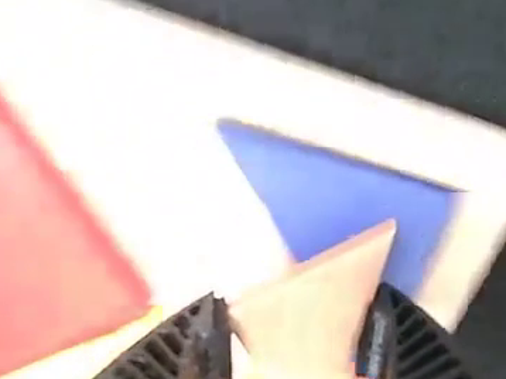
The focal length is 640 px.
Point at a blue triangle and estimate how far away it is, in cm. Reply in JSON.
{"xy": [337, 188], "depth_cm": 12.3}
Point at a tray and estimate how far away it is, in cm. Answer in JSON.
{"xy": [118, 82], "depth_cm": 11.9}
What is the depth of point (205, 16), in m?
0.116
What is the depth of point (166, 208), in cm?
13.0
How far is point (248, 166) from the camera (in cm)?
12.3
